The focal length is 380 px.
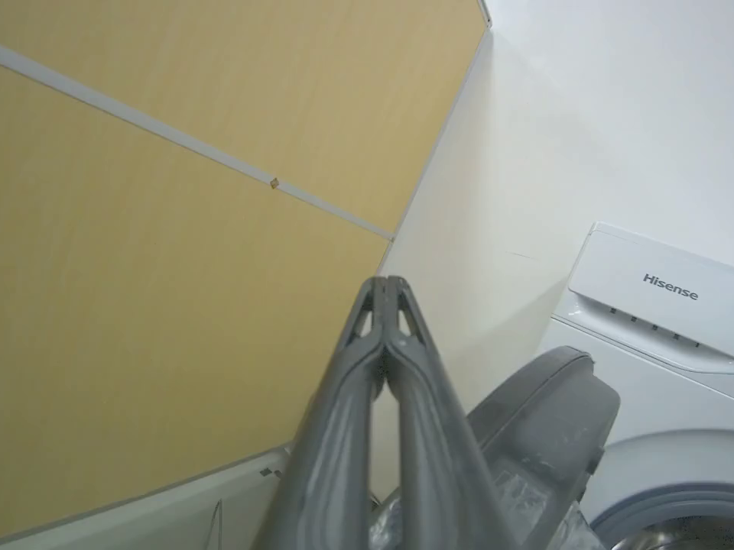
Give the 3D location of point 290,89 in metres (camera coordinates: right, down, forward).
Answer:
(-0.141, -0.342, 0.687)

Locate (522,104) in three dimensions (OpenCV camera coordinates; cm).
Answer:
(44.4, -49.0, 102.5)

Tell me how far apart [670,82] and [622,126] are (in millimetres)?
154

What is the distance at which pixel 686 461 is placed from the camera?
37.9cm

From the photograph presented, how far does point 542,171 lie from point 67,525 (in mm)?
1310

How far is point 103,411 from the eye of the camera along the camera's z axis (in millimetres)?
672

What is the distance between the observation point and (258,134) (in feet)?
2.225

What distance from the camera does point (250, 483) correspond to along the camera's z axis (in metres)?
1.081

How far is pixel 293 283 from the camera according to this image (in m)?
0.901

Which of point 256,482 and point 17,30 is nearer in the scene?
point 17,30

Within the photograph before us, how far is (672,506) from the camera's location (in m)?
0.379

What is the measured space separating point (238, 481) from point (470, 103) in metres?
1.276

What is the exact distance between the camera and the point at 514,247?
3.277ft

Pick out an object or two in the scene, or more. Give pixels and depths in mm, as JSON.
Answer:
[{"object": "yellow wall panel", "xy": [98, 268], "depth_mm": 574}]

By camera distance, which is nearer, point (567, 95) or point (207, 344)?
point (207, 344)

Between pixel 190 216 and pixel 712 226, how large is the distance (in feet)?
3.633

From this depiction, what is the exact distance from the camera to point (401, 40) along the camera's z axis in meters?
0.847

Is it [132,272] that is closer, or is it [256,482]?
[132,272]
